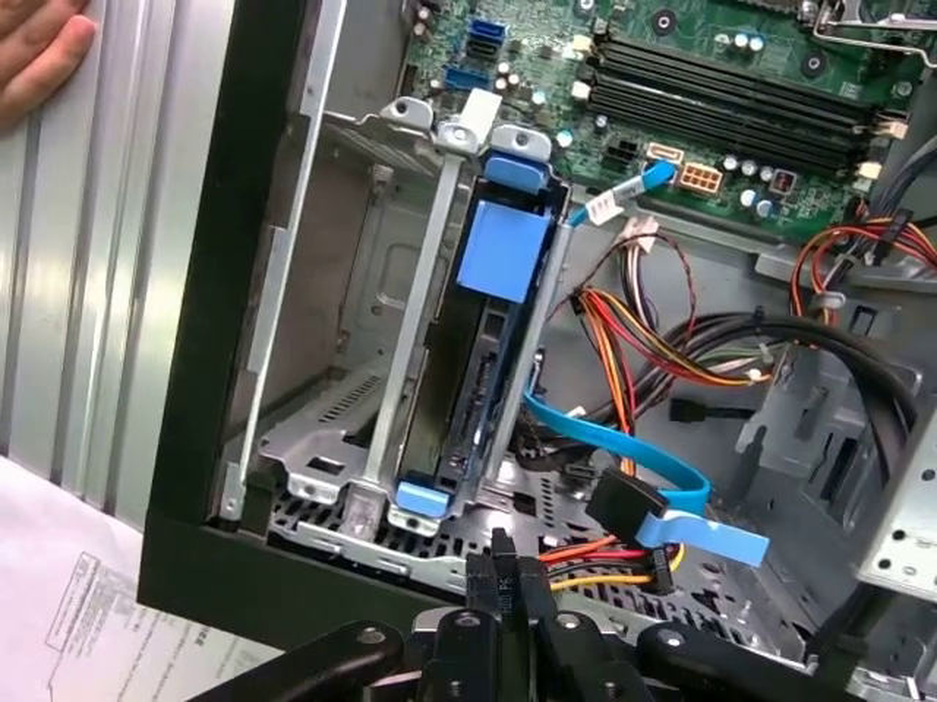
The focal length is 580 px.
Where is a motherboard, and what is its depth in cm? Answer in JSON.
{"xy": [776, 123], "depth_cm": 28.1}
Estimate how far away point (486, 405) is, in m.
0.19
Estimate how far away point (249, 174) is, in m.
0.16
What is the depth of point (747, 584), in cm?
23.2
